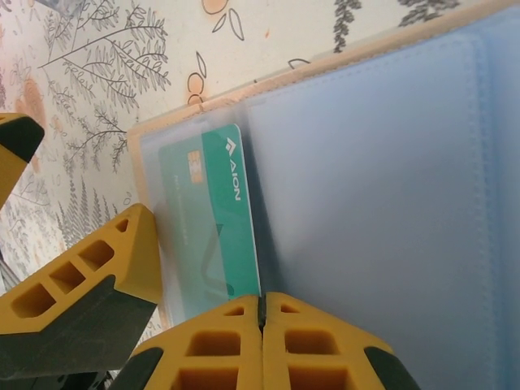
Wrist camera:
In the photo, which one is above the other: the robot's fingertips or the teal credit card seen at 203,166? In the photo, the teal credit card seen at 203,166 is above the robot's fingertips.
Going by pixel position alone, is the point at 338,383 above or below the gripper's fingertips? In the image, the point at 338,383 is below the gripper's fingertips.
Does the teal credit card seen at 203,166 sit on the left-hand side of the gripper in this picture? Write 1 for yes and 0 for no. 1
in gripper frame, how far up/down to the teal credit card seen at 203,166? The gripper should go 3.1 centimeters up.
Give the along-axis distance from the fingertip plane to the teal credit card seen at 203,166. About 3.5 centimeters along the axis.
